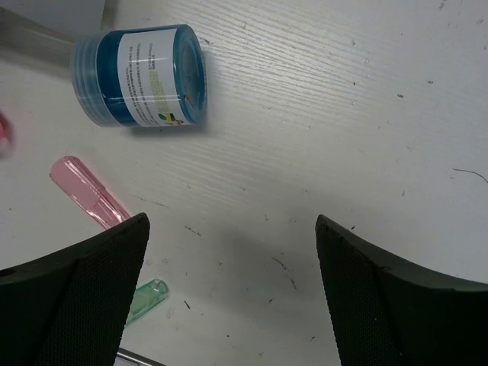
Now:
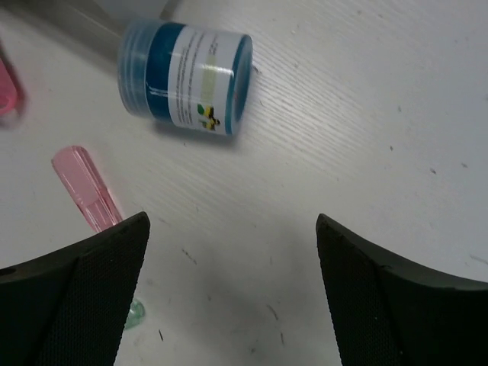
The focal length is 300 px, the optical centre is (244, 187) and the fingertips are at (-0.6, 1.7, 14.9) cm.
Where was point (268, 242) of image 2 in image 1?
[260, 200]
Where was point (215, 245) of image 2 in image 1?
[212, 215]
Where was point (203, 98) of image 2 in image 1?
[156, 97]
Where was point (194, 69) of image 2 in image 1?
[140, 72]
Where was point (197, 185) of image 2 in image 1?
[182, 165]
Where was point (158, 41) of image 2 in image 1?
[102, 55]
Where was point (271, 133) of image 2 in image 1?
[236, 98]
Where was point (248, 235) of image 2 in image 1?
[239, 198]
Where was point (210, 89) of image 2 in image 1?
[160, 88]
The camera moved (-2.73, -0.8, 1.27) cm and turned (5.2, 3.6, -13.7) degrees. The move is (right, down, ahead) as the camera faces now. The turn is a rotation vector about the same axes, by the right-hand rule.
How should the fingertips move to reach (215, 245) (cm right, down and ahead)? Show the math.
In image 1: (212, 215)
Lens distortion: small
With the camera's turn undone = (212, 215) rotated by (-5.2, -3.6, 13.7) degrees = (183, 232)
Shift in x = 183 - 215 = -32 px
Pixels from centre = 183 - 244 = -61 px
Depth = (focal length * move right - pixels from centre * move ahead) / shift = (300 * (-2.73) - (-61) * 1.27) / (-32) = (-819 - (-77.47)) / (-32) = -741.53 / (-32) = 23.2 cm
Right of the camera = (x - centre x) * depth / focal length = (215 - 244) * 23.2 / 300 = -2.2 cm
Down from the camera = (y - centre y) * depth / focal length = (245 - 187) * 23.2 / 300 = 4.5 cm
From the fingertips = (right, down, depth) - fingertips = (-2.2, 4.5, 23.2) - (-0.6, 1.7, 14.9) = (-1.6, 2.8, 8.3) cm
Between the fingers? no
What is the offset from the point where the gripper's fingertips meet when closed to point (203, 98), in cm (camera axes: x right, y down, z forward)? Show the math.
In image 1: (156, 97)
Lens distortion: small
With the camera's turn undone = (156, 97) rotated by (-5.2, -3.6, 13.7) degrees = (159, 104)
Shift in x = 159 - 203 = -44 px
Pixels from centre = 159 - 244 = -85 px
Depth = (focal length * move right - pixels from centre * move ahead) / shift = (300 * (-2.73) - (-85) * 1.27) / (-44) = (-819 - (-107.95)) / (-44) = -711.05 / (-44) = 16.2 cm
Right of the camera = (x - centre x) * depth / focal length = (203 - 244) * 16.2 / 300 = -2.2 cm
Down from the camera = (y - centre y) * depth / focal length = (98 - 187) * 16.2 / 300 = -4.8 cm
From the fingertips = (right, down, depth) - fingertips = (-2.2, -4.8, 16.2) - (-0.6, 1.7, 14.9) = (-1.6, -6.5, 1.3) cm
Between the fingers? no
